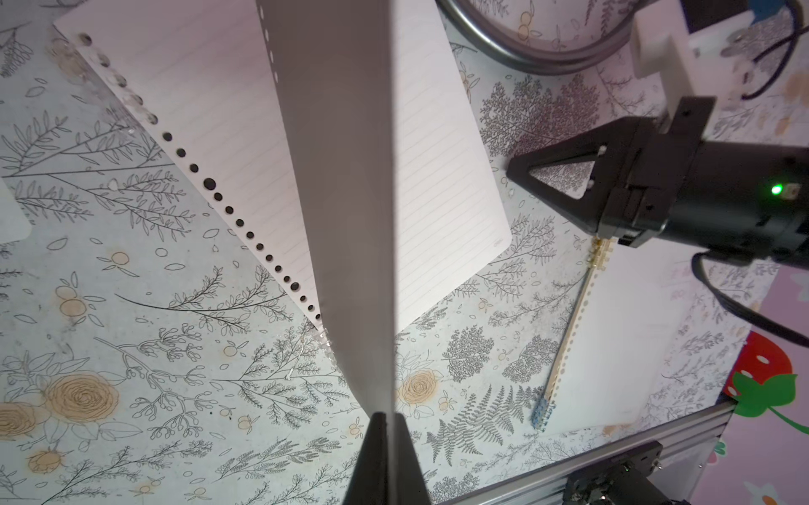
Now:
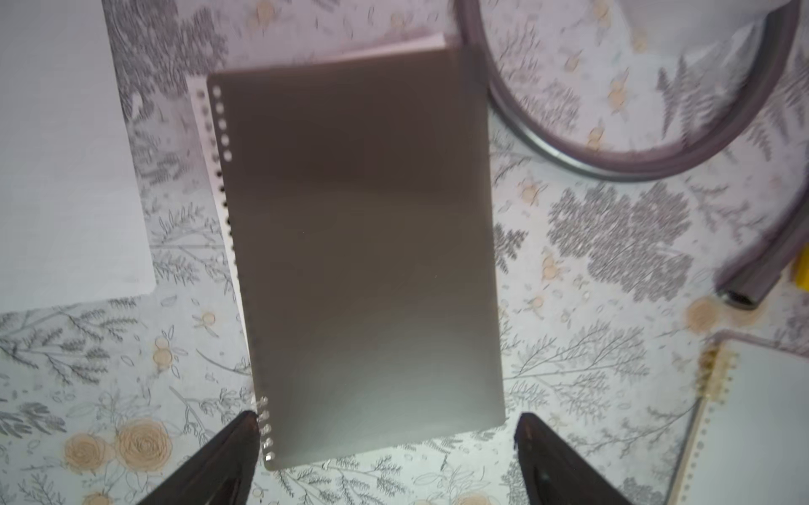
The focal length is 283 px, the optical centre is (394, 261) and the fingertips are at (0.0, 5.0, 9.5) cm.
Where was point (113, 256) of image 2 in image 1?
out of view
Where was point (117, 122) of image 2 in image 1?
out of view
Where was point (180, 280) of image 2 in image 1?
[65, 217]
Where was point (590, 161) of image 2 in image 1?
[519, 51]
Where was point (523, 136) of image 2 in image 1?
[456, 19]
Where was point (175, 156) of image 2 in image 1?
out of view
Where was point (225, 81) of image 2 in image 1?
out of view
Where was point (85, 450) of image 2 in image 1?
[9, 417]
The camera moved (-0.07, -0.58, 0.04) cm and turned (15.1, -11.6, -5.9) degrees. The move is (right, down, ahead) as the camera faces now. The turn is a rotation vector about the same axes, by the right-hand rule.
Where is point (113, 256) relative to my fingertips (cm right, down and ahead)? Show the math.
Same point in image 1: out of view, so can't triangulate
Estimated depth ≈ 19.7 cm
Right of the camera = (x - centre x) · depth / focal length = (113 - 394) · 19.7 / 283 = -19.6 cm
Down from the camera = (y - centre y) · depth / focal length = (256 - 261) · 19.7 / 283 = -0.3 cm
Offset = (right, down, depth) - fingertips = (-19.6, -0.3, 19.7) - (0.0, 5.0, 9.5) = (-19.6, -5.3, 10.2) cm
Is that point where the fingertips would close? no
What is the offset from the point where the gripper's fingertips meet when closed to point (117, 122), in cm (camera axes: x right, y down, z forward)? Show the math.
Same point in image 1: out of view, so can't triangulate
Estimated depth ≈ 19.0 cm
Right of the camera ≈ -18.6 cm
Down from the camera ≈ -8.8 cm
Offset = (right, down, depth) - fingertips = (-18.6, -8.8, 19.0) - (0.0, 5.0, 9.5) = (-18.6, -13.8, 9.5) cm
Is that point where the fingertips would close? no
